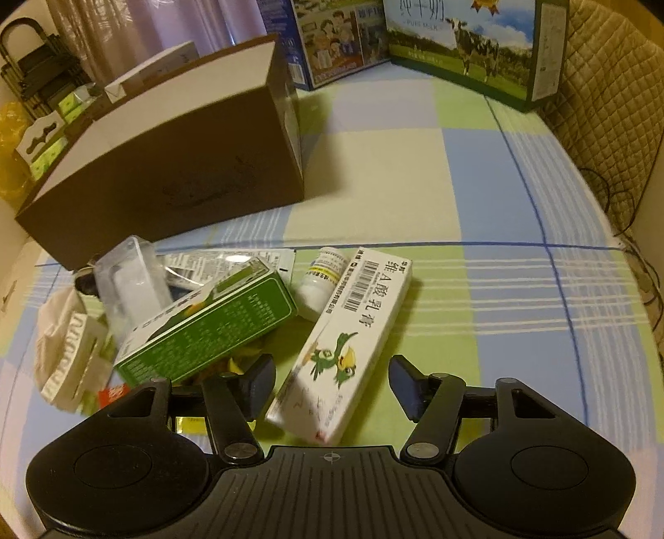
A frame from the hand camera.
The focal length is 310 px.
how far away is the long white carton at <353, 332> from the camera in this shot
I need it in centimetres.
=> Maybe 17.3 cm.
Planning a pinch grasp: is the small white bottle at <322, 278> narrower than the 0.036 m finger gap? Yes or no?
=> Yes.
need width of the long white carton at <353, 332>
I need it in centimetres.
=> It's about 4.1 cm across.
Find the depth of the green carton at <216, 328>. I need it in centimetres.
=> Roughly 16.3 cm from the viewpoint.
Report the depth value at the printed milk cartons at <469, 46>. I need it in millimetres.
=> The printed milk cartons at <469, 46> sits about 298 mm away.
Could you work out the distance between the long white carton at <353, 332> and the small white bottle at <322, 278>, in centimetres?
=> roughly 4.5 cm
